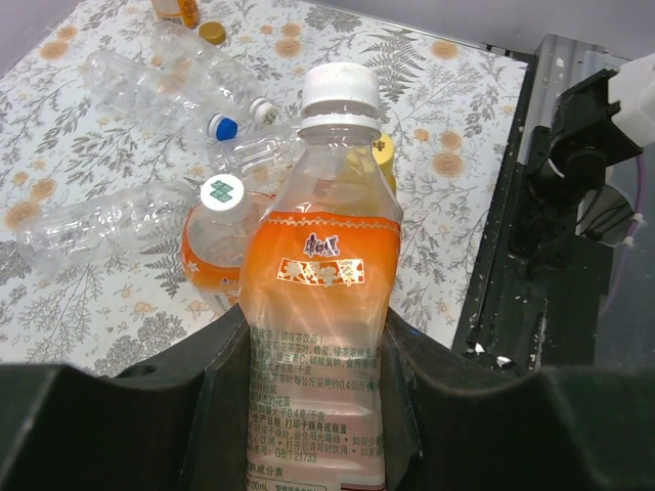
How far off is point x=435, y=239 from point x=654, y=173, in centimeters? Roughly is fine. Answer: 31 cm
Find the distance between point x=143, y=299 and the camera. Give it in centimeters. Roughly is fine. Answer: 44 cm
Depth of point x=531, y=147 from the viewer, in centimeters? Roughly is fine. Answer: 53 cm
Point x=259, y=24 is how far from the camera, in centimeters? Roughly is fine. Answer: 63 cm
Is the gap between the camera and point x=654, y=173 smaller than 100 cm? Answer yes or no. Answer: yes
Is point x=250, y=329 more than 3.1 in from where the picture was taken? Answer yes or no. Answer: yes
